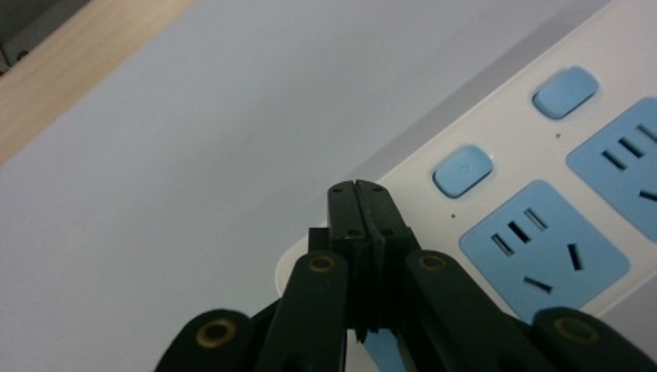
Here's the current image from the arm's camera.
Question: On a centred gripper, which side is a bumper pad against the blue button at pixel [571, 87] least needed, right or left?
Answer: left

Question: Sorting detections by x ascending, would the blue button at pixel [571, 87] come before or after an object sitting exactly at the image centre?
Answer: after

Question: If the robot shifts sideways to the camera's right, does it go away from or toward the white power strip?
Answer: toward

